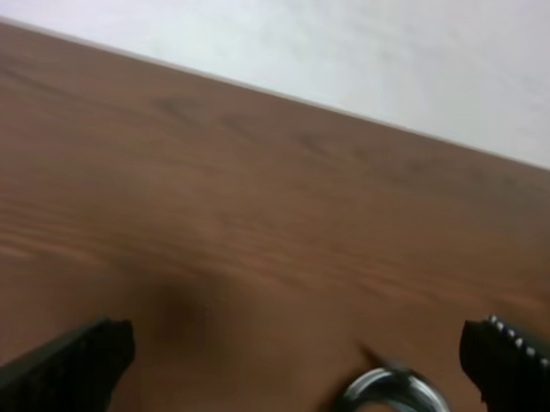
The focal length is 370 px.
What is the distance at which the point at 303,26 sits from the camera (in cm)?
53.0

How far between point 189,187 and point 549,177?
2.458 feet

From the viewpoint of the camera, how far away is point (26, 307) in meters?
0.30

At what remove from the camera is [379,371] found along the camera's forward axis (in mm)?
340

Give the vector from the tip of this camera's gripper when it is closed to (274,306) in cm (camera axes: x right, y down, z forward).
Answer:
(-0.6, 6.3, 26.4)

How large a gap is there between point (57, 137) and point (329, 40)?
381 mm

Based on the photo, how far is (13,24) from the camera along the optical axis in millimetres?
510

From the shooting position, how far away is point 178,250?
1.209 feet

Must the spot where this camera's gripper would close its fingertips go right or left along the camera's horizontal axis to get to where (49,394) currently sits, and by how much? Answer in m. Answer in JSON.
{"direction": "left", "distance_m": 0.045}

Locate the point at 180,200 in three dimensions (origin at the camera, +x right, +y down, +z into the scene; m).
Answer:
(-0.101, -0.006, 0.408)

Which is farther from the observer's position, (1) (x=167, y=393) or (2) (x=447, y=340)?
(2) (x=447, y=340)

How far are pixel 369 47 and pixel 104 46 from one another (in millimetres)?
384

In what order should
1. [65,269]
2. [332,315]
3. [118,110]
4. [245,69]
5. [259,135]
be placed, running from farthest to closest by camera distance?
[245,69] → [259,135] → [118,110] → [332,315] → [65,269]

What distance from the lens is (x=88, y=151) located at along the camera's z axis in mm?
413

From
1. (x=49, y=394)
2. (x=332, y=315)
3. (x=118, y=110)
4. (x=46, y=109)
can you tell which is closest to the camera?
(x=49, y=394)

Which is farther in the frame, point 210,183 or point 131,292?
point 210,183

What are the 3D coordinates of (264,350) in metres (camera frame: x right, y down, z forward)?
(-0.009, 0.128, 0.329)

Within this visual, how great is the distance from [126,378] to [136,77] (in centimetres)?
39.5

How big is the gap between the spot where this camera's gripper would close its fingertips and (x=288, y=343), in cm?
26.2

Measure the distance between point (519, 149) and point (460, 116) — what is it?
0.18m

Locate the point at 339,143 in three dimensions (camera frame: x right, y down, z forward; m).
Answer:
(0.101, -0.097, 0.574)

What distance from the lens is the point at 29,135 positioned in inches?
15.88

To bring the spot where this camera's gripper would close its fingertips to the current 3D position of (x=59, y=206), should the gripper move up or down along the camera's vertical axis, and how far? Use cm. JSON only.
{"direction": "up", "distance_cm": 3.3}

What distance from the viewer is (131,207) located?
38.3 cm

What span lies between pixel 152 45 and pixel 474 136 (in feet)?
1.93

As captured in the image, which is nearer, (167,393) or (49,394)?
(49,394)

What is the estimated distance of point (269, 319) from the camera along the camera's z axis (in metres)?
0.35
